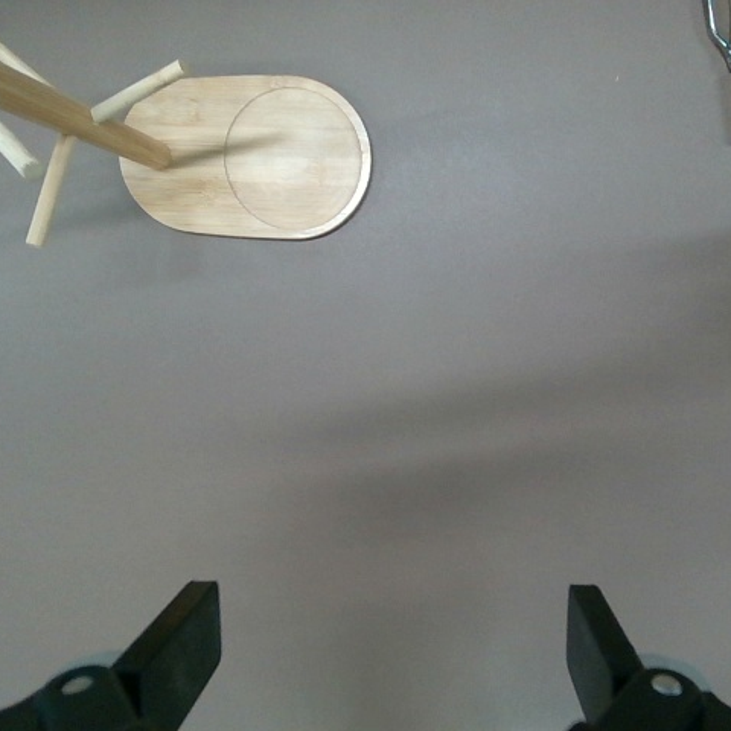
> Estimate how far the pale board at (270, 151) sits to the left or right of the gripper tips. Use metres. No need to be exact.
left 0.13 m
> how much further forward from the jaw tips to the pale board at (270, 151)
Use metres. No need to be exact.
~0.37 m
